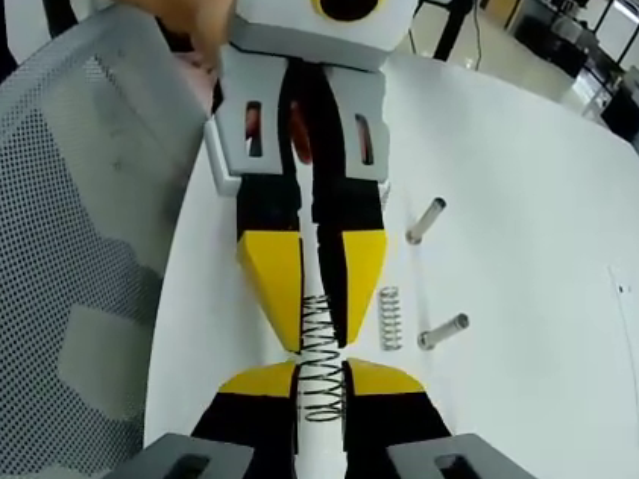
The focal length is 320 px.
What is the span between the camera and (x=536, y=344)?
0.26m

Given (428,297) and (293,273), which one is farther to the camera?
(428,297)

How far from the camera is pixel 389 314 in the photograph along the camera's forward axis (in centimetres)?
25.6

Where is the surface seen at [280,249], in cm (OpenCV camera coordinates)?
(-1.4, 0.4, 11.8)

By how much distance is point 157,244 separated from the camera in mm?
268

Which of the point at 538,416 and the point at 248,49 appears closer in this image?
the point at 248,49

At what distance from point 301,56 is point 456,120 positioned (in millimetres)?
380

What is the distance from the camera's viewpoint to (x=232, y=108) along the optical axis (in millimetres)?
119

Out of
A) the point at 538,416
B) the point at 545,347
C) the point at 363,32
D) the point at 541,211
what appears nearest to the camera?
the point at 363,32

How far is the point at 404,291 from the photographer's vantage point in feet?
0.89

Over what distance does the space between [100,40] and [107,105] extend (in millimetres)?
60

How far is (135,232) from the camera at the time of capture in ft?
0.80

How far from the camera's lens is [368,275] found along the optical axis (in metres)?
0.13

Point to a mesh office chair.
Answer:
[40, 303]

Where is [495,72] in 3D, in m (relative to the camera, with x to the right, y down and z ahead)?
(1.658, -1.533, 2.379)

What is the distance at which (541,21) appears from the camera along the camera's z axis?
2855 millimetres

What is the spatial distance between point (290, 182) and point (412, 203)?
228 millimetres

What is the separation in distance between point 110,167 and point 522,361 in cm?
40.5
